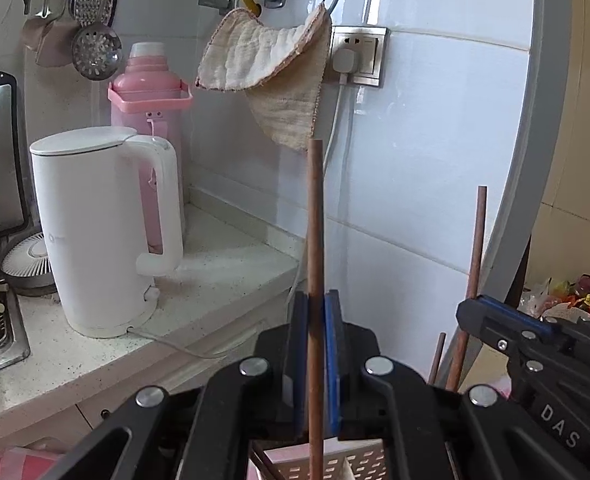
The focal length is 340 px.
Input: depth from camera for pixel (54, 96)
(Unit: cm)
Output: Looks like 50.6 cm.
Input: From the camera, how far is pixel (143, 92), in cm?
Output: I'd say 44.5 cm.
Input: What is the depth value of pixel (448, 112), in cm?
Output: Depth: 36.8 cm.
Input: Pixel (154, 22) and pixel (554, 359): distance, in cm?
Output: It comes to 78.9 cm.
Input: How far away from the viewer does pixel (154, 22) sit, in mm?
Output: Somewhere near 553 mm.
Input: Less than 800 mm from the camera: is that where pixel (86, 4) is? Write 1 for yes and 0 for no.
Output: 1
